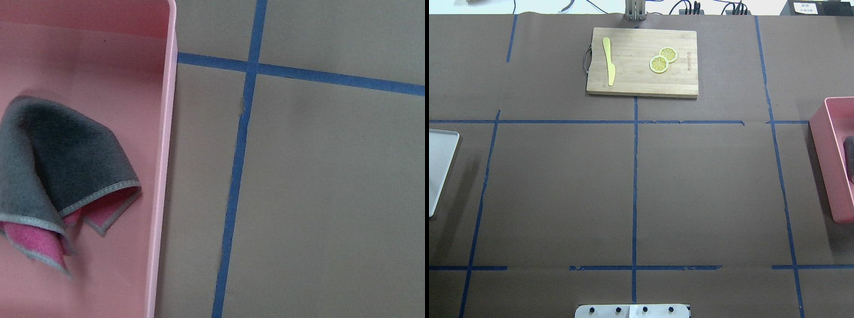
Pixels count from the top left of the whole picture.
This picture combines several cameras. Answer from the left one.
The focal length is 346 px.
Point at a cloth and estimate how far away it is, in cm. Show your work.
Position in the image: (51, 176)
Edge pixels: (19, 250), (90, 119)
Size in the image = sqrt((90 - 19)^2 + (250 - 119)^2) = 149 px
Physical size: about 12.9 cm
Distance = focal length * physical size / size in the image = 346 * 12.9 / 149 = 30.0 cm
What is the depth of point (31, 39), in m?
0.333
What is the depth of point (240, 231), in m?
0.354
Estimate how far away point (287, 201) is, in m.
0.353
